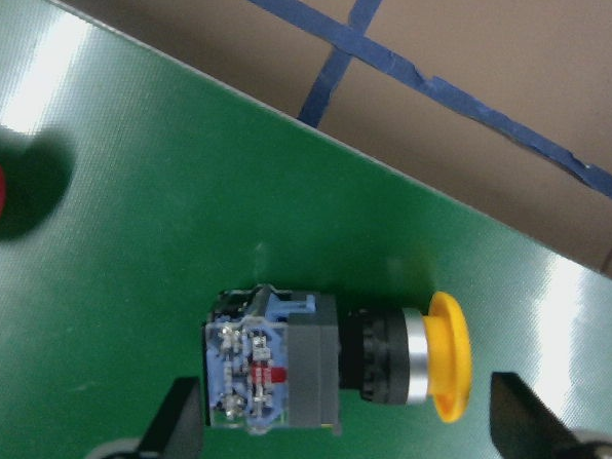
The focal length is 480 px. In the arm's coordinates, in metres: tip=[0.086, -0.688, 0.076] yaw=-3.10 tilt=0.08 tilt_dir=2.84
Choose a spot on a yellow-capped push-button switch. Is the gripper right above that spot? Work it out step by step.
Yellow-capped push-button switch: pixel (324, 361)
Where the gripper would land: (342, 384)
Gap right in the image ≈ -0.008 m
Gap up in the image ≈ 0.020 m
Image right, in the arm's axes = (cos(yaw), sin(yaw)) = (cos(-3.10), sin(-3.10)) = (-0.999, -0.042)
Image up, in the arm's axes = (-sin(yaw), cos(yaw)) = (0.042, -0.999)
Move = gap right × image right + gap up × image up = -0.008 × (-0.999, -0.042) + 0.020 × (0.042, -0.999) = (0.009, -0.020) m
Goal = tip + move = (0.086, -0.688) + (0.009, -0.020) = (0.095, -0.708) m
Distance to move = √(0.009² + (-0.020)²) = 0.022 m
Lined up (within 0.02 m)? 0.022 ≥ 0.02, so no
